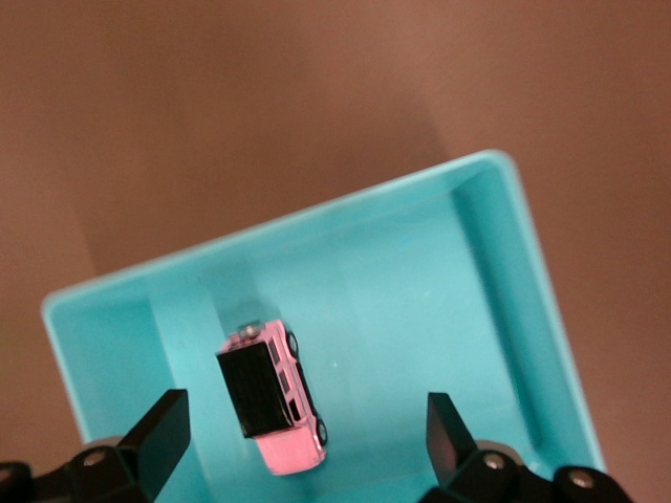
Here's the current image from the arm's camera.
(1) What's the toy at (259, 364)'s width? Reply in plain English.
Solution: About 5.9 cm.
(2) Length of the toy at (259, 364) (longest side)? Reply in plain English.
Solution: Around 12.1 cm, longest side.
